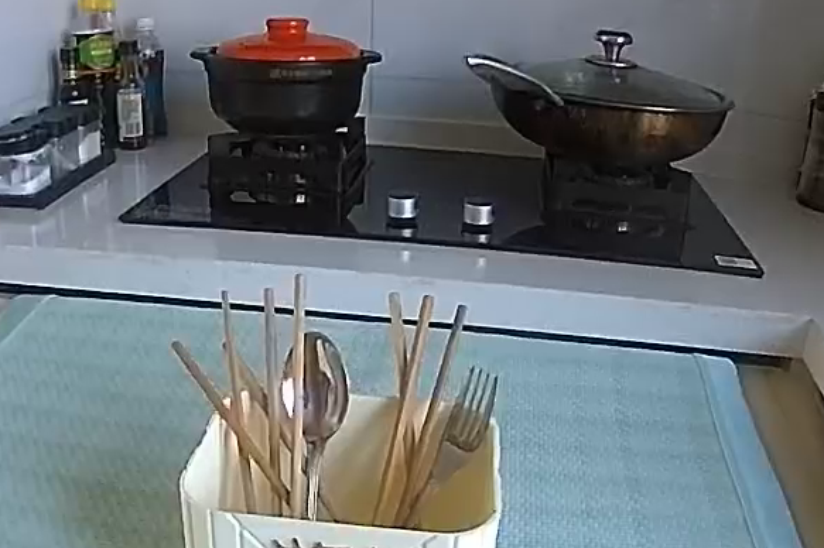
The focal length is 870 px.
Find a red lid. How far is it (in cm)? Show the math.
Location: (289, 43)
Edge pixels: (226, 39), (348, 39)
Size in pixels = 348 - 226 = 122 px
Physical size ≈ 16.2 cm
Depth = focal length * physical size / size in pixels = 870 * 16.2 / 122 = 115.5 cm
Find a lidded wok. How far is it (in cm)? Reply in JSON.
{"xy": [609, 112], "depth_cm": 90.8}
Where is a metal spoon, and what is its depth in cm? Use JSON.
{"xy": [315, 387], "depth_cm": 50.4}
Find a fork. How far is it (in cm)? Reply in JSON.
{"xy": [471, 415], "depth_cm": 49.6}
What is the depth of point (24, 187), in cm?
107.7
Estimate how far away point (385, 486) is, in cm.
50.9
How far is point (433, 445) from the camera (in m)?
0.506
